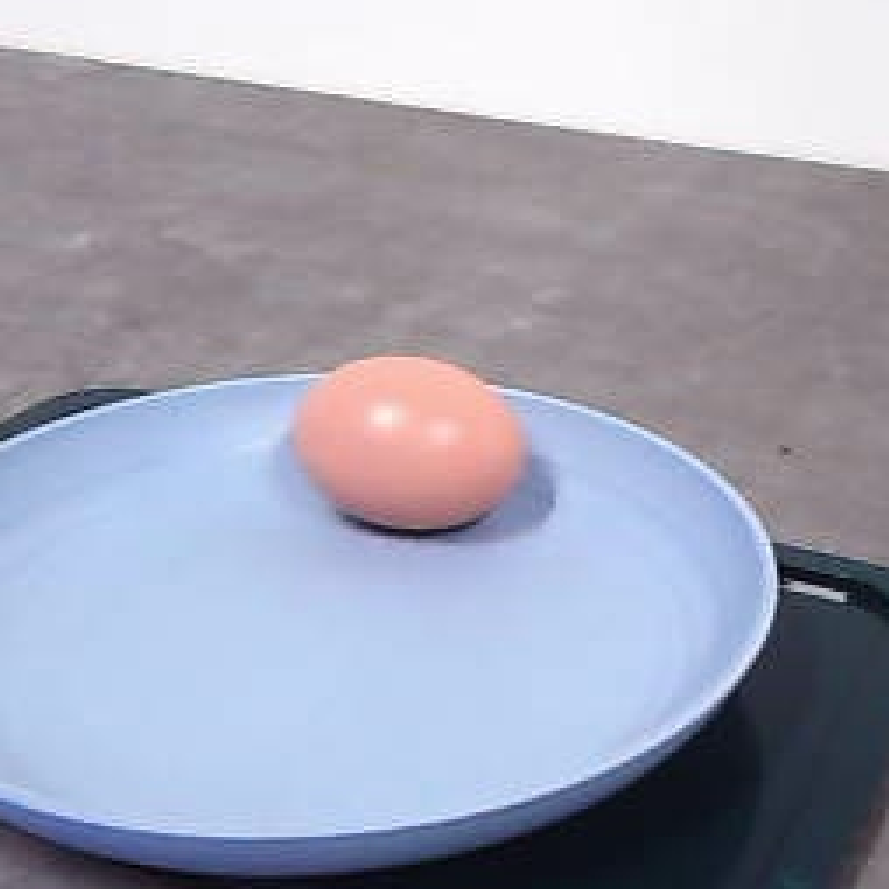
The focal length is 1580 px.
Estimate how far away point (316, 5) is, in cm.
76.9
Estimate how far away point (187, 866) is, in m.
0.28
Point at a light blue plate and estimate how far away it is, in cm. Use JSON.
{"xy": [117, 628], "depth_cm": 36.4}
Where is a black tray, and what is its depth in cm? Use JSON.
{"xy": [722, 855], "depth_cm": 31.1}
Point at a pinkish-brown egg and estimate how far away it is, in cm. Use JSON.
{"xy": [414, 446], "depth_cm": 38.4}
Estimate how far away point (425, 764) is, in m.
0.33
